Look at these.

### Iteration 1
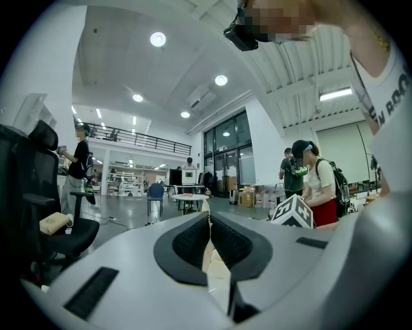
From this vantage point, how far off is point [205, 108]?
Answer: 5.52 m
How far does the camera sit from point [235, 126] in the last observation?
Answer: 4.77 m

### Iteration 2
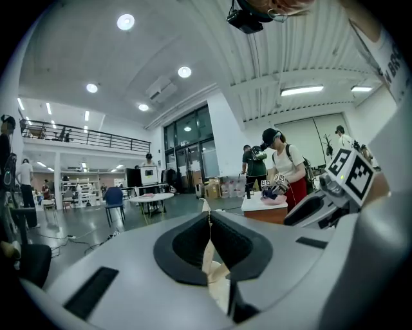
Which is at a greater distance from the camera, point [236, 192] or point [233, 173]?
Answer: Point [233, 173]
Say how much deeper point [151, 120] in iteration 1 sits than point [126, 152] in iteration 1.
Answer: 1.44 m
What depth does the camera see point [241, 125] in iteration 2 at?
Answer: 3.14 m
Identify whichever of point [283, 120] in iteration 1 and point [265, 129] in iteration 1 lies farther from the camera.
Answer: Point [265, 129] in iteration 1
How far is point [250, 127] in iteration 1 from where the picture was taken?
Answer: 3.80 m
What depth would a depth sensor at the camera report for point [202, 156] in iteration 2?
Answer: 4.54 m
